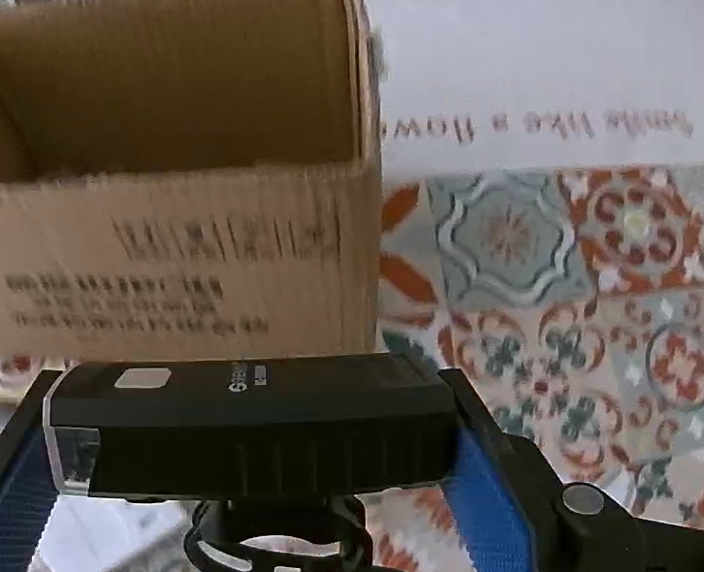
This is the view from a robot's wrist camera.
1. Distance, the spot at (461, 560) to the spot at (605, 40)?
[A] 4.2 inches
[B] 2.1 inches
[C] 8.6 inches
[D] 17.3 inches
D
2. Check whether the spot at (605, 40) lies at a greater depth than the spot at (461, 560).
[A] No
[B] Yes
B
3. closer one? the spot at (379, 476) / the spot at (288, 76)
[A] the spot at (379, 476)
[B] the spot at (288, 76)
A
